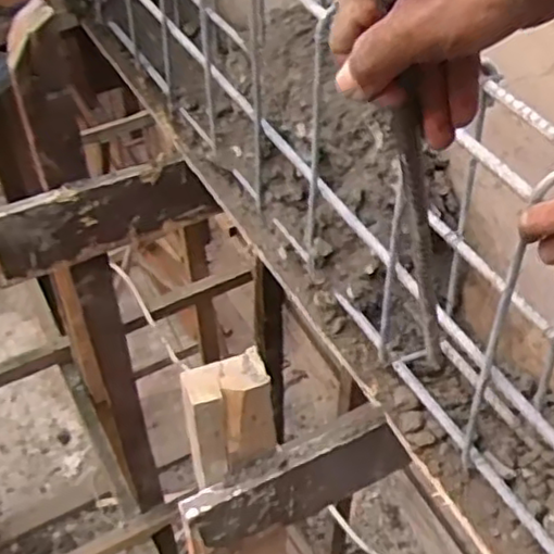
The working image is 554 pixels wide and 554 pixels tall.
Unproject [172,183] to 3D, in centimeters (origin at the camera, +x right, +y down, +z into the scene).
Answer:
(-16.6, -14.9, 115.6)

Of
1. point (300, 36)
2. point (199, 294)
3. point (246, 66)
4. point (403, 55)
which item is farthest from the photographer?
point (199, 294)

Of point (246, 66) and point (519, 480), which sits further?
point (246, 66)

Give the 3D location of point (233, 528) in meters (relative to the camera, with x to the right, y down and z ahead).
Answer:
(-0.049, 0.277, 0.797)

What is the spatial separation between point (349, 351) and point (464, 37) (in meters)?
0.587

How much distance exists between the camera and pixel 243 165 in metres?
0.994

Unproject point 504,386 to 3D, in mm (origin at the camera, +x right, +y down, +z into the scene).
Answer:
(201, 97, 637)

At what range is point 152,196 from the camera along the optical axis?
1.152 m

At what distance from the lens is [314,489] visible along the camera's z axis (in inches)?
32.22

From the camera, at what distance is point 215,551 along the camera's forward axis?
31.95 inches

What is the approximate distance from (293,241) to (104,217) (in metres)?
0.358

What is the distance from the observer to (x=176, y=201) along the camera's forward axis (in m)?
1.184

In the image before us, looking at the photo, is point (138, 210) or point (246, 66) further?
point (138, 210)

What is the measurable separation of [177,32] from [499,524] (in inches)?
29.93

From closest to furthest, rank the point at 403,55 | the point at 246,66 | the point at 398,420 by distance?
1. the point at 403,55
2. the point at 398,420
3. the point at 246,66

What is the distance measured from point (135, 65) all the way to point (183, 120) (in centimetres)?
19.6

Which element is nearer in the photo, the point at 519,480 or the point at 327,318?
the point at 519,480

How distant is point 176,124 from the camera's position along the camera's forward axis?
111.5 centimetres

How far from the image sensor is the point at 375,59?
321mm

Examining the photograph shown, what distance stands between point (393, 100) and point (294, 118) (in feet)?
1.676

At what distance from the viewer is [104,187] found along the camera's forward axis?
3.589 feet

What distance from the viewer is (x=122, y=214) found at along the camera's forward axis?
3.746 ft

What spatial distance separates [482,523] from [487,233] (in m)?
0.300
